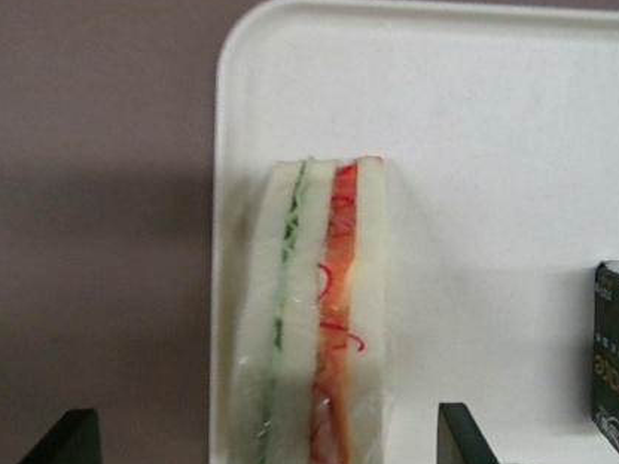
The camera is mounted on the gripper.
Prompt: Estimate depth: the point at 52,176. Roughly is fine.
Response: 27 centimeters

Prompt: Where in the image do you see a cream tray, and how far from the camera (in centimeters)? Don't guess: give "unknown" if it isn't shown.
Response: 537,128, 24 centimeters

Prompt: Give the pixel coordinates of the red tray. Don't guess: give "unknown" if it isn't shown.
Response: unknown

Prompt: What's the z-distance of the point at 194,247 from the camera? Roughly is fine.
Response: 26 centimeters

